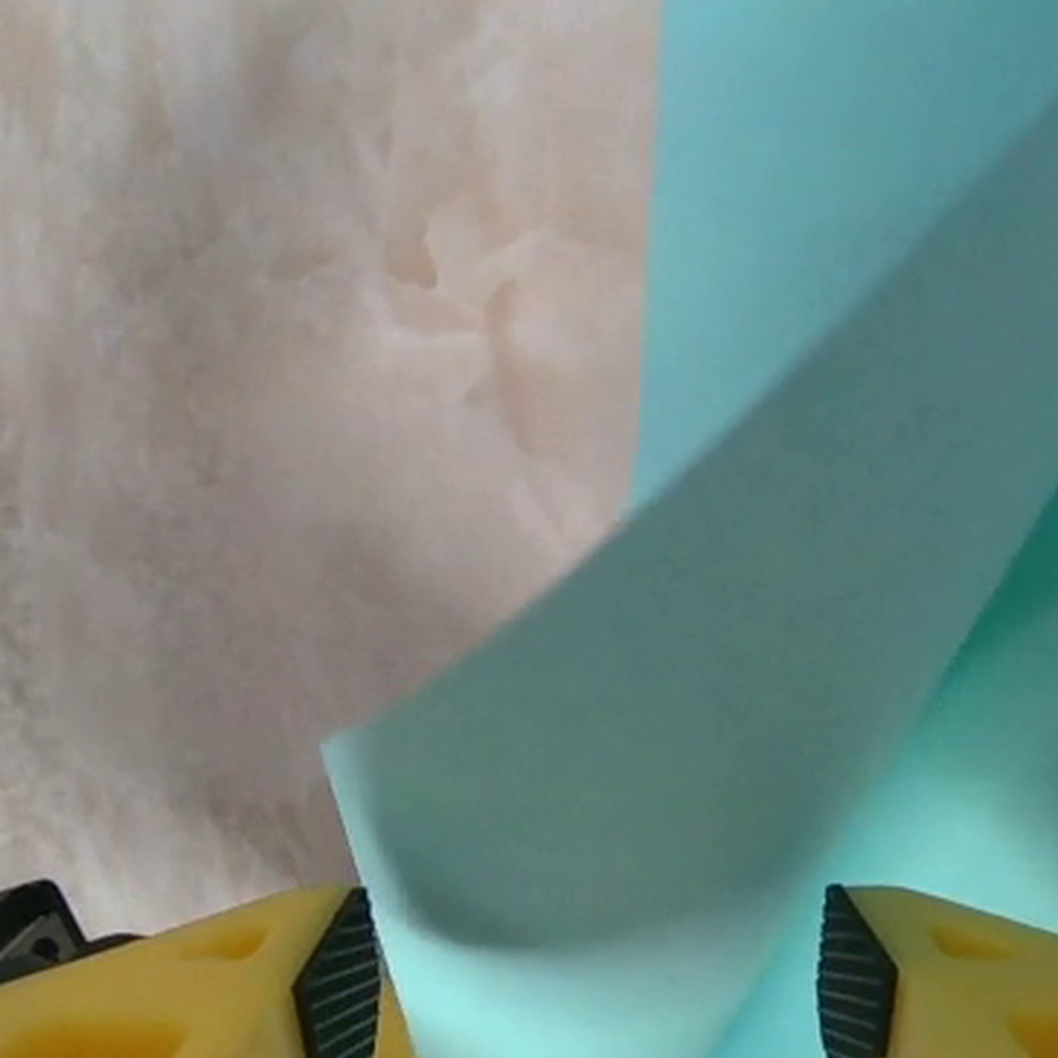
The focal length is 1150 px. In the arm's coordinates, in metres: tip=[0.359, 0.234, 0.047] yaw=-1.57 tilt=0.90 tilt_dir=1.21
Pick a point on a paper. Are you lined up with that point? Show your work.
Paper: pixel (597, 824)
Going straight down, the gripper lands at: (603, 940)
Offset right in the image ≈ 0.002 m
Offset up in the image ≈ 0.011 m
Image right, in the arm's axes = (cos(yaw), sin(yaw)) = (cos(-1.57), sin(-1.57)) = (0.001, -1.000)
Image up, in the arm's axes = (-sin(yaw), cos(yaw)) = (1.000, 0.001)
Move = offset right × image right + offset up × image up = 0.002 × (0.001, -1.000) + 0.011 × (1.000, 0.001) = (0.011, -0.002) m
Goal = tip + move = (0.359, 0.234) + (0.011, -0.002) = (0.370, 0.232) m
Length of the move = √(0.011² + (-0.002)²) = 0.011 m
Lined up (within 0.02 m)? 0.011 < 0.02, so yes
